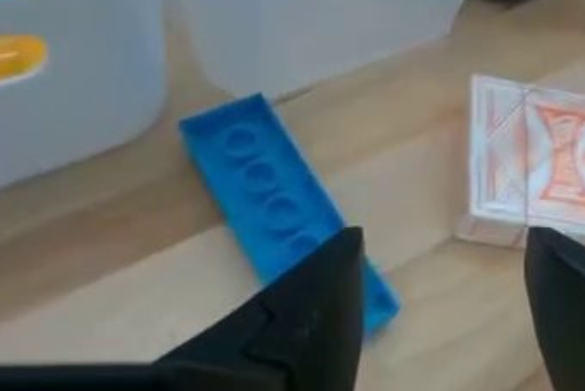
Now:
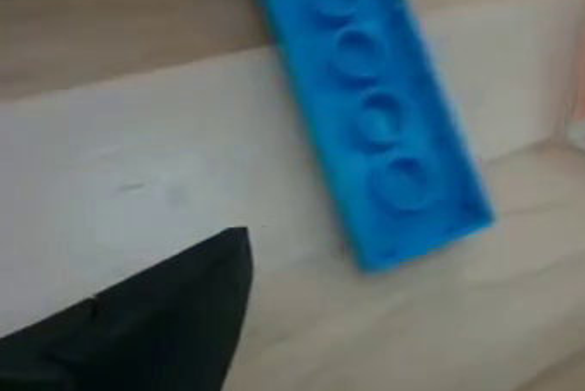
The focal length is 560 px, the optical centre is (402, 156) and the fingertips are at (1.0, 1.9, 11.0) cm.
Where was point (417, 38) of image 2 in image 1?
[323, 192]
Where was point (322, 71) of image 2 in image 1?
[259, 231]
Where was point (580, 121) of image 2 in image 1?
[461, 220]
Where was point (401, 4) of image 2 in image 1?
[309, 172]
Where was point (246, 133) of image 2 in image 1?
[214, 286]
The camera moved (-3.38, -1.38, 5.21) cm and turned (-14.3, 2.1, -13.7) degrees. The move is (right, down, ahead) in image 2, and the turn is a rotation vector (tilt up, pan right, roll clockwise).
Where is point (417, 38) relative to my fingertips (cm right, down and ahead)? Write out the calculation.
In image 1: (323, 192)
Lens distortion: small
Corrected for the turn = (323, 192) rotated by (14.3, -2.1, 13.7) degrees = (311, 29)
Parallax in x = 311 - 417 = -106 px
Pixels from centre = 311 - 402 = -91 px
Depth = (focal length × move right - pixels from centre × move ahead) / parallax = (560 × (-3.38) - (-91) × 5.21) / (-106) = (-1892.8 - (-474.11)) / (-106) = -1418.69 / (-106) = 13.4 cm
Right of the camera = (x - centre x) × depth / focal length = (417 - 402) × 13.4 / 560 = 0.4 cm
Down from the camera = (y - centre y) × depth / focal length = (38 - 156) × 13.4 / 560 = -2.8 cm
From the fingertips = (right, down, depth) - fingertips = (0.4, -2.8, 13.4) - (1.0, 1.9, 11.0) = (-0.6, -4.7, 2.4) cm
Would closing now pinch that exact spot? no
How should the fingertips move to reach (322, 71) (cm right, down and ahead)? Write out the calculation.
In image 1: (259, 231)
Lens distortion: small
Corrected for the turn = (259, 231) rotated by (14.3, -2.1, 13.7) degrees = (239, 53)
Parallax in x = 239 - 322 = -83 px
Pixels from centre = 239 - 402 = -163 px
Depth = (focal length × move right - pixels from centre × move ahead) / parallax = (560 × (-3.38) - (-163) × 5.21) / (-83) = (-1892.8 - (-849.23)) / (-83) = -1043.57 / (-83) = 12.6 cm
Right of the camera = (x - centre x) × depth / focal length = (322 - 402) × 12.6 / 560 = -1.8 cm
Down from the camera = (y - centre y) × depth / focal length = (71 - 156) × 12.6 / 560 = -1.9 cm
From the fingertips = (right, down, depth) - fingertips = (-1.8, -1.9, 12.6) - (1.0, 1.9, 11.0) = (-2.8, -3.8, 1.6) cm
Would closing now pinch that exact spot? no
